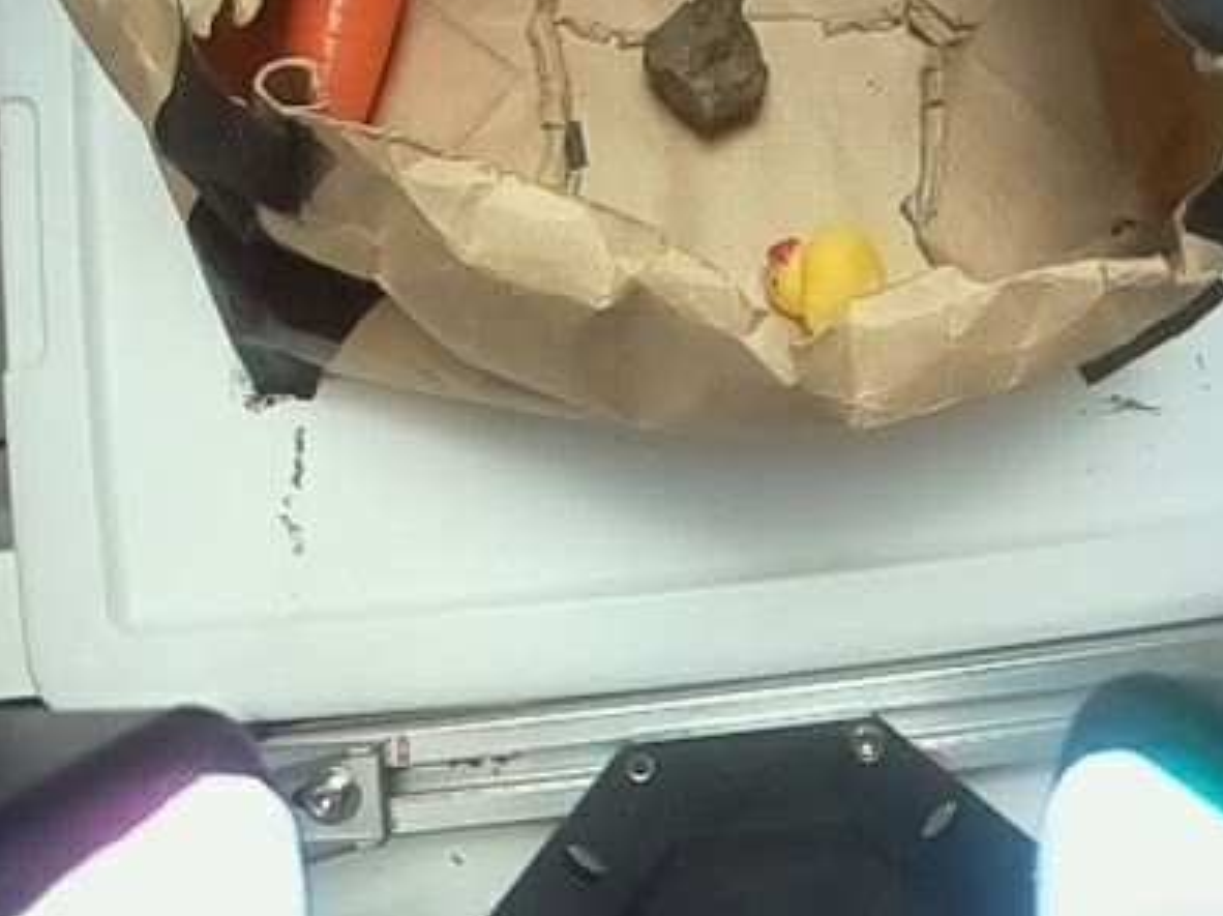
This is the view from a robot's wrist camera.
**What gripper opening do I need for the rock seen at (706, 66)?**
About 0.036 m.

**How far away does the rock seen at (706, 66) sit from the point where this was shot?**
About 0.287 m.

